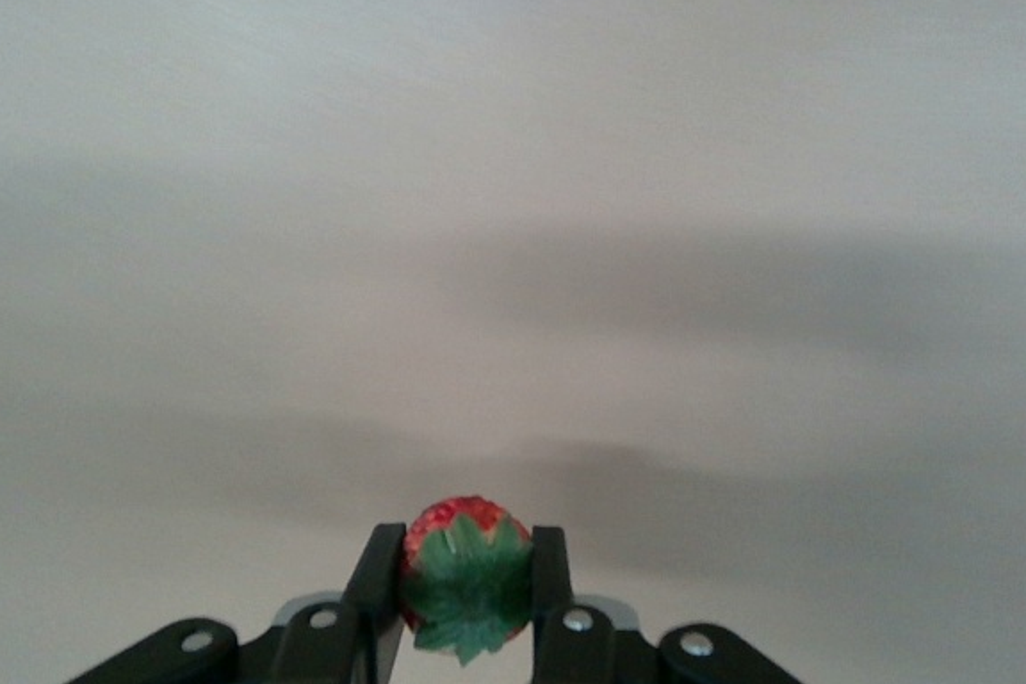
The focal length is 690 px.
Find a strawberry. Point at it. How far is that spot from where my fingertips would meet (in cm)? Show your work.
Where the fingertips would meet: at (472, 567), depth ≈ 16.4 cm
Strawberry: at (467, 553), depth ≈ 13.7 cm
Ahead = object depth - fingertip depth = 13.7 - 16.4 = -2.7 cm
Right of the fingertips ≈ 0.1 cm
Down from the fingertips ≈ -1.2 cm
Straight-line distance = √(ahead² + right² + down²) = √((-2.7)² + 0.1² + (-1.2)²) = 3.0 cm
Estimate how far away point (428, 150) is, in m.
0.195
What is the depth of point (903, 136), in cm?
18.7
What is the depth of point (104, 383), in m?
0.218
